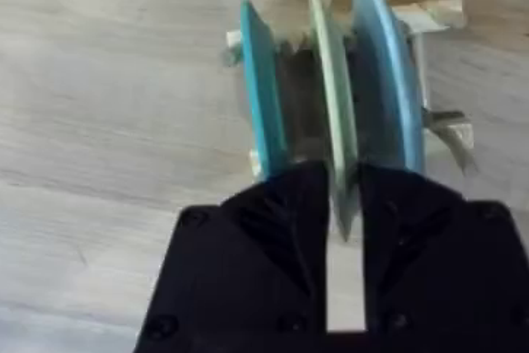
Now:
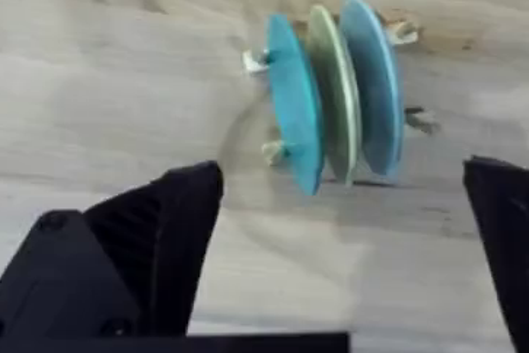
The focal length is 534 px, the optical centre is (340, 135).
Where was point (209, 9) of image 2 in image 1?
out of view
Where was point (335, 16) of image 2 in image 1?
out of view
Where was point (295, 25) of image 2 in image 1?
out of view
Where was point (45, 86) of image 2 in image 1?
out of view
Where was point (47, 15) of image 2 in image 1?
out of view
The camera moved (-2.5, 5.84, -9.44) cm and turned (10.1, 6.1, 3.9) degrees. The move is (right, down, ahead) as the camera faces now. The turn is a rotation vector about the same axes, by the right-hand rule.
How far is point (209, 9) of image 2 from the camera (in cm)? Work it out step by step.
Match in image 1: out of view, so can't triangulate
Depth ≈ 38.6 cm
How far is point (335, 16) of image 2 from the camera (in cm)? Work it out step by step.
Match in image 1: out of view, so can't triangulate
Depth ≈ 39.5 cm
